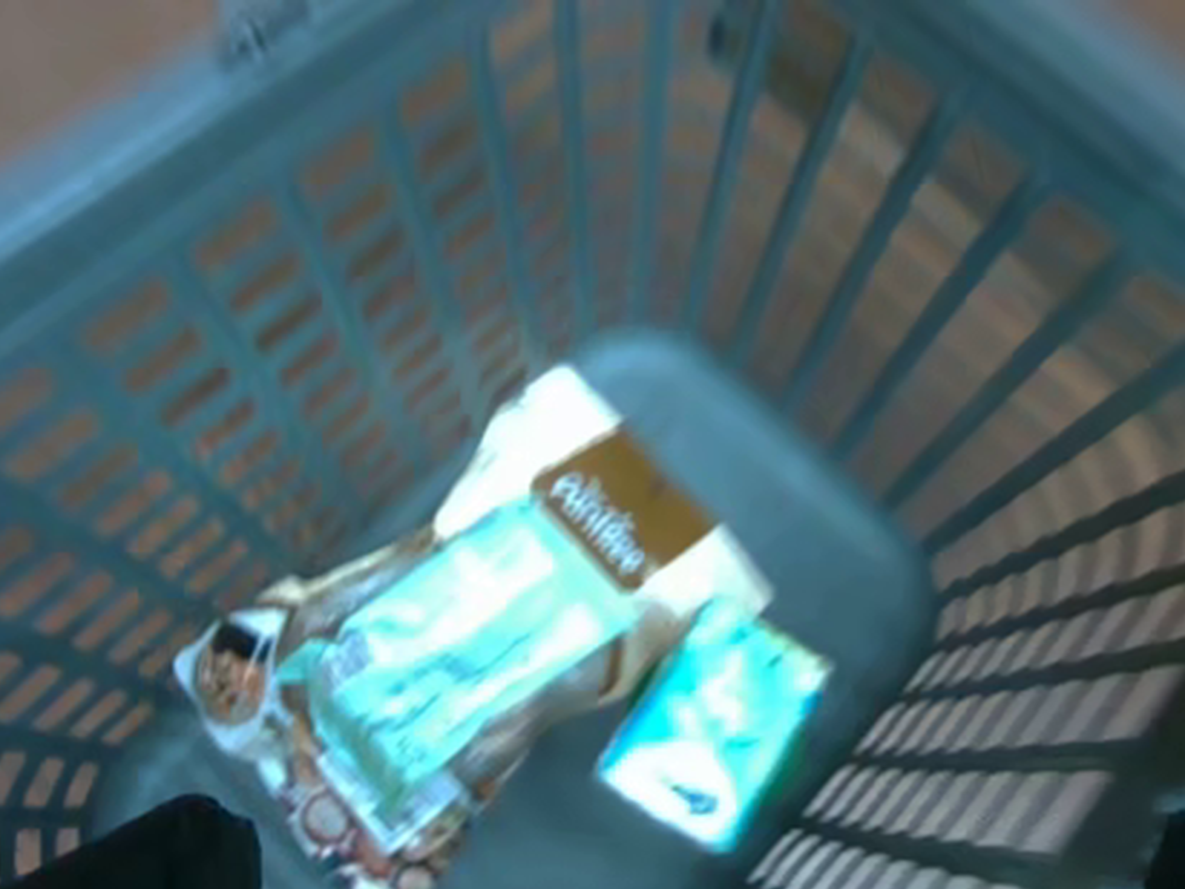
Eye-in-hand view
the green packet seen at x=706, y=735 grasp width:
52 millimeters
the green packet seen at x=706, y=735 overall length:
76 millimeters
